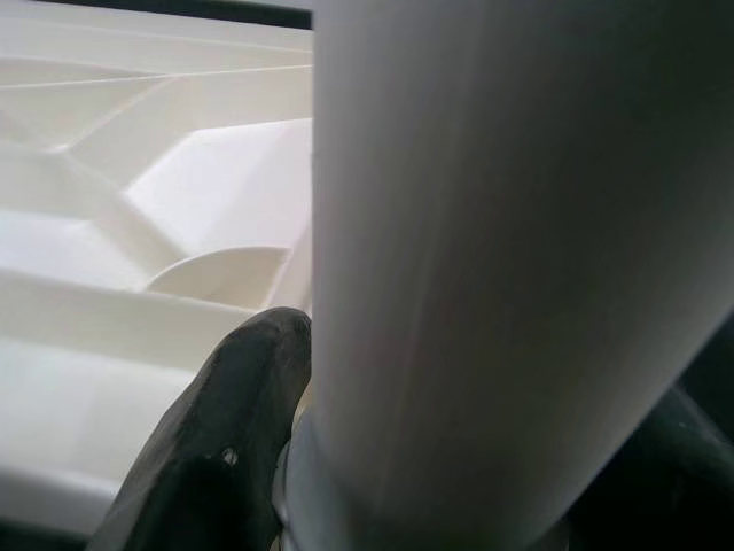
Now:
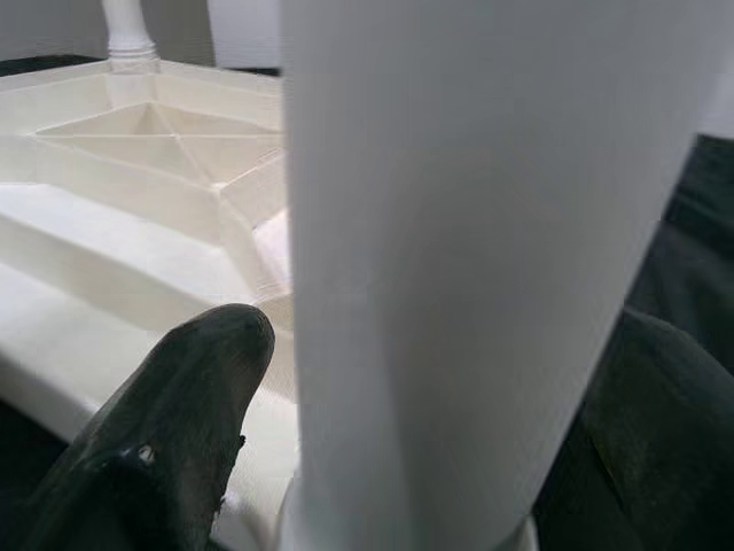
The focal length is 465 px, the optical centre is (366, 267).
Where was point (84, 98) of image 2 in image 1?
out of view
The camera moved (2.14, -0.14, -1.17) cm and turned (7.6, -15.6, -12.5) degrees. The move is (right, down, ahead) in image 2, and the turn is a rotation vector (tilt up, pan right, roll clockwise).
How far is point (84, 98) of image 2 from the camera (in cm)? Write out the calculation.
In image 1: out of view, so can't triangulate
Depth ≈ 39.9 cm
